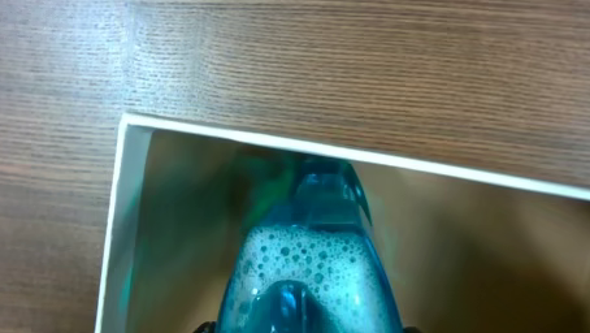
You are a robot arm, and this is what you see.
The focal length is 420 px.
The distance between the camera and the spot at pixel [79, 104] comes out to 0.23 metres.
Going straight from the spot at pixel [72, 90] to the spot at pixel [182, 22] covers 0.07 metres.
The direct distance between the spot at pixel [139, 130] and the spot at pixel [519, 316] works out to 0.19 metres.
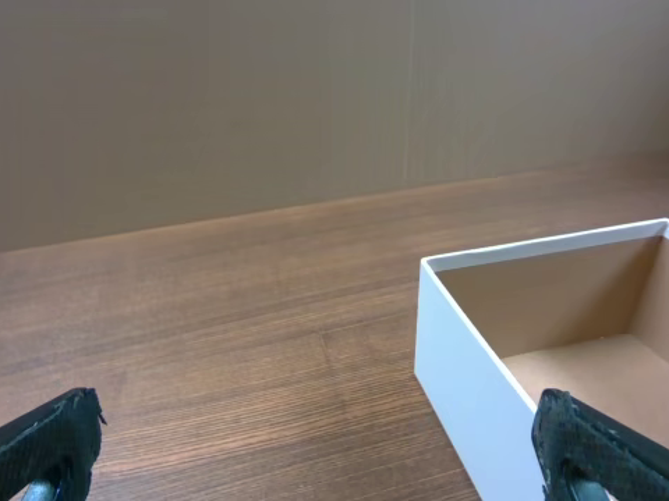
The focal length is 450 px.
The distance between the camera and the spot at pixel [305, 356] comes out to 0.36 metres.
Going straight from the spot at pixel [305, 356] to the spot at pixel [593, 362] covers 0.22 metres.
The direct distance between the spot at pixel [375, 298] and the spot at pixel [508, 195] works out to 0.30 metres.
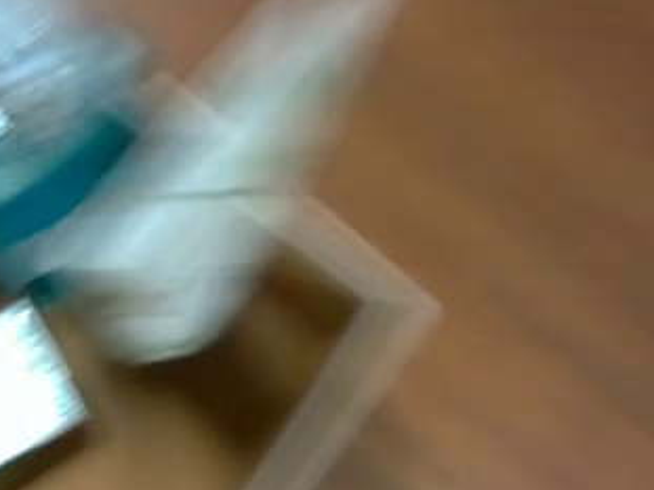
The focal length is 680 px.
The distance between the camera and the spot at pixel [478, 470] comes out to 0.34 metres.
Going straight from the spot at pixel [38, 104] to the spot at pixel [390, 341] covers 0.22 metres.
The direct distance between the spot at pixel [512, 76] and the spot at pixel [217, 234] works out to 0.27 metres.
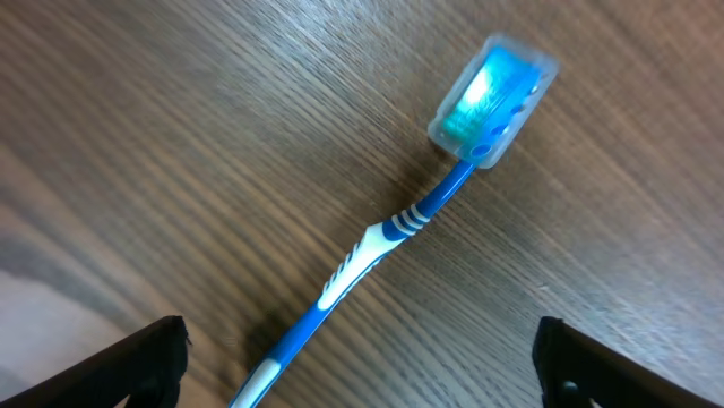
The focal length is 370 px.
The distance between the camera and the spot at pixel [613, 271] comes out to 0.13 metres.
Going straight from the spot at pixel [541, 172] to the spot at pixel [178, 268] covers 0.14 metres.
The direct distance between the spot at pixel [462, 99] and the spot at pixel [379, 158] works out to 0.03 metres.
